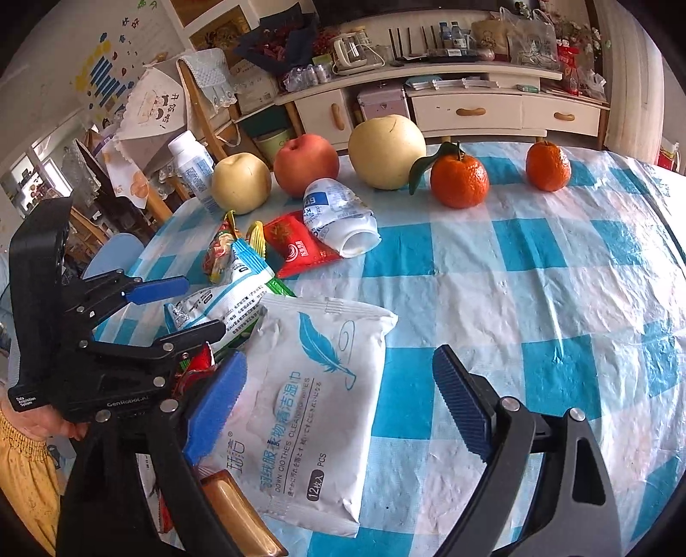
Who's farther from the camera here, the point at x=334, y=381 or the point at x=170, y=123? Tell me briefly.
Answer:
The point at x=170, y=123, by depth.
Compared to the point at x=179, y=418, how much farther from the lens is the point at x=322, y=103? Answer in a sentence.
Answer:
The point at x=322, y=103 sits 38.6in further back.
I'd like the distance from the camera to the point at x=227, y=102. Tell me briefly.
Answer:
40.4in.
How far do you reckon the point at x=179, y=418 is from the point at x=227, y=102? Tell me briefly.
Answer:
About 57.1in, straight-line.
whats closer to the camera the point at x=242, y=251 or the point at x=141, y=190
Answer in a sentence.
Answer:
The point at x=242, y=251 is closer to the camera.
If I drew a straight line from the point at x=334, y=381 to the point at x=242, y=251, how long would it be? Tell me briefly.
Answer:
Close to 5.0in.
